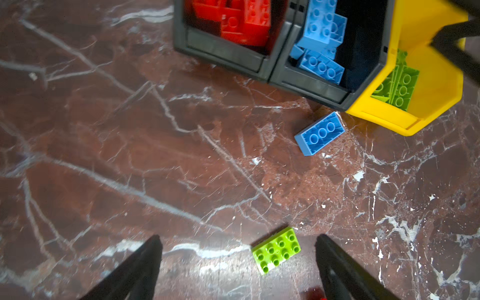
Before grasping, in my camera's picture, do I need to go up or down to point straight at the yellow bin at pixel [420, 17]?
Up
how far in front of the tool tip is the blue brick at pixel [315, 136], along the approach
15.5 centimetres
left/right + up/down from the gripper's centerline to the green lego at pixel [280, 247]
Right: 5.6 centimetres, down: 12.1 centimetres
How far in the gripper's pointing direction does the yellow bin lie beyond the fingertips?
24.8 centimetres
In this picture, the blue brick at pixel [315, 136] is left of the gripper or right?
Right
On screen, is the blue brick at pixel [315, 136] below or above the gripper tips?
Above
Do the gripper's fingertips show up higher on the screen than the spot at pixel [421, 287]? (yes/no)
Yes
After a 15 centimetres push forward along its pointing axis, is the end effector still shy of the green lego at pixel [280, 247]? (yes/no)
No
